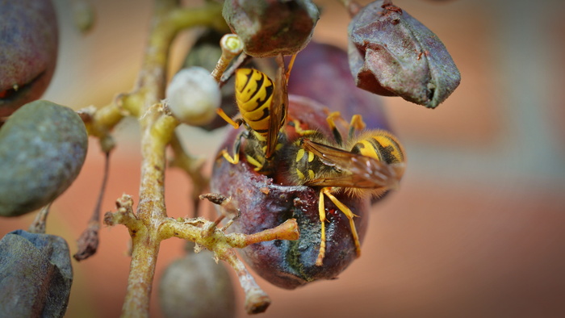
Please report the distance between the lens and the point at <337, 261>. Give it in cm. 9.0 cm
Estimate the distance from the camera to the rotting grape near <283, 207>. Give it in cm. 8.9 cm
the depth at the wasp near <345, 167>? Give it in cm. 9.0 cm
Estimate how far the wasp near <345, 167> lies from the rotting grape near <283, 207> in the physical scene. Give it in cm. 0.7 cm
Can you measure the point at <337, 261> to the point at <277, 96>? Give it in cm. 1.7 cm
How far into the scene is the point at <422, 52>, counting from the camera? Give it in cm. 8.4 cm
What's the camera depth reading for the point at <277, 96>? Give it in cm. 9.0 cm
